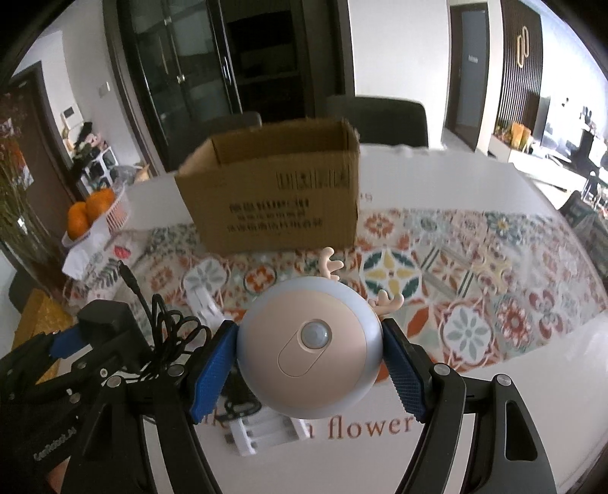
Compare the point at <475, 176> with the antlered night light near <308, 343>: which one is closer to the camera? the antlered night light near <308, 343>
What's the length of the vector from the point at <475, 176> to the antlered night light near <308, 343>? 63 centimeters
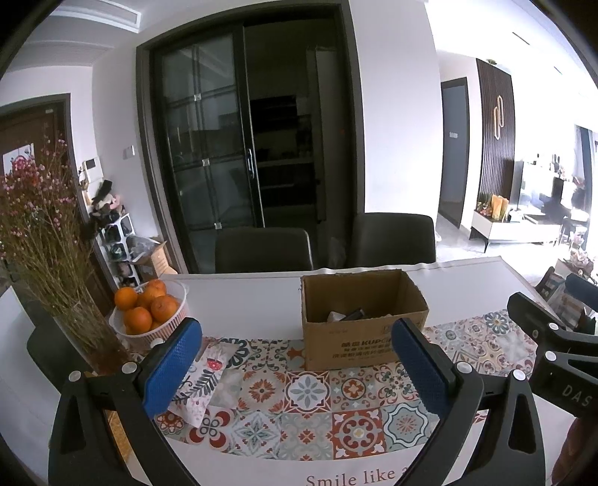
Compare the patterned table runner near <310, 396> with the white table near <243, 299>: which one is closer to the camera? the patterned table runner
What's the length of the vector from the patterned tissue pack near <202, 378> to the patterned table runner near <310, 396>? 22 centimeters
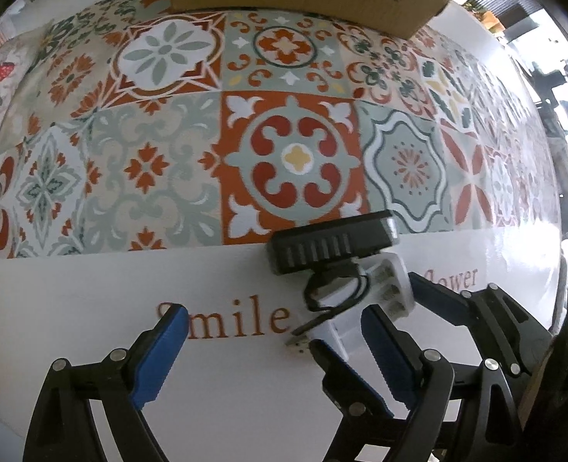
Compare the point at <322, 163> with the point at <459, 157>: which one is closer to the camera? the point at <322, 163>
What's the length of the vector from the tablecloth near <297, 96> to the point at <275, 374>? 19 centimeters
